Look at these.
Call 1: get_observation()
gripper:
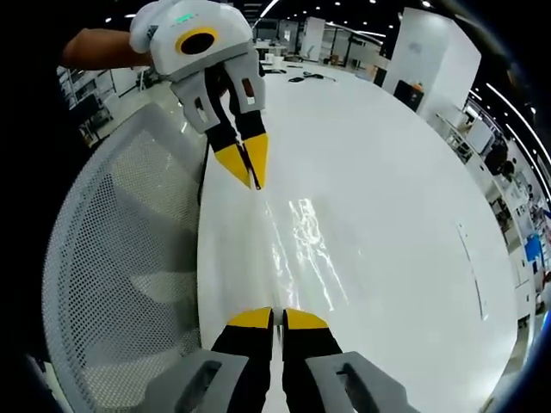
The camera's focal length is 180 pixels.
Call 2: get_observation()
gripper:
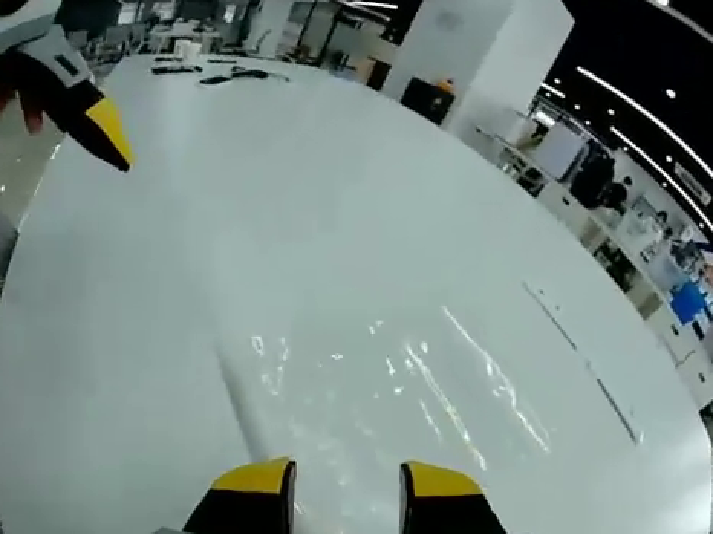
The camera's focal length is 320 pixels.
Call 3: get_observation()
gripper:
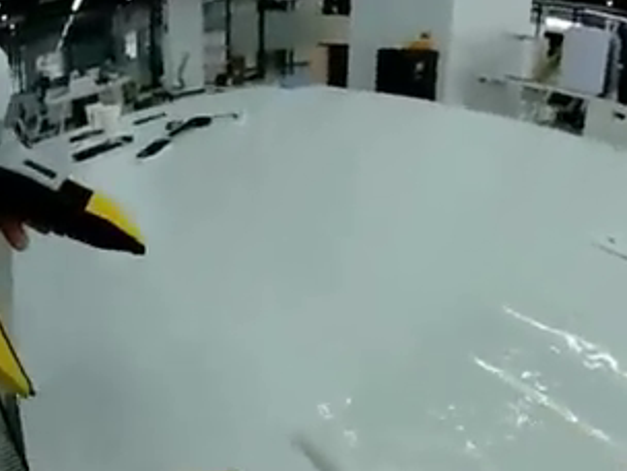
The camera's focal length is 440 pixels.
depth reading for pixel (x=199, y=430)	25.4 centimetres
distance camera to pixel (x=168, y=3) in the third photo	561.2 centimetres
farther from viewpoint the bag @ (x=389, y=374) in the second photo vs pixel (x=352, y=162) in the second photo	Pixel (x=352, y=162) in the second photo
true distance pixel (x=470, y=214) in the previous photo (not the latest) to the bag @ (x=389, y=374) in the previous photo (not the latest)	41.6 centimetres
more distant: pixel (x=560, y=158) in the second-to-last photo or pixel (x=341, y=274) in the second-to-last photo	Pixel (x=560, y=158) in the second-to-last photo
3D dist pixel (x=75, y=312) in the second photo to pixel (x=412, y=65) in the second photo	310.9 centimetres
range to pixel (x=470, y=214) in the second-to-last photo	55.7 centimetres
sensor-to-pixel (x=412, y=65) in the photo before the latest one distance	251.7 centimetres
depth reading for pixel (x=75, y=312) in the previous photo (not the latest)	16.0 centimetres
